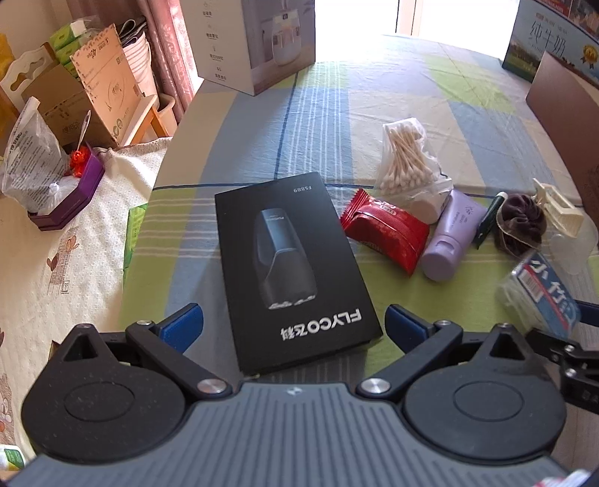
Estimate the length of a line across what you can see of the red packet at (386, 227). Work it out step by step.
True span ≈ 3.7 cm
Opposite edges: (373, 249), (399, 208)
Apparent span = √((399 − 373)² + (249 − 208)²) = 49 px
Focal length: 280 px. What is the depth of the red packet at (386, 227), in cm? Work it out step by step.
Depth = focal length × true span / apparent span = 280 × 3.7 / 49 = 21.1 cm
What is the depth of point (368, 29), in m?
1.221
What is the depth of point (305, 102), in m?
0.315
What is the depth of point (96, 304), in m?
0.484
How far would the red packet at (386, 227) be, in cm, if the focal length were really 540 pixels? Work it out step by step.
Depth = focal length × true span / apparent span = 540 × 3.7 / 49 = 40.8 cm
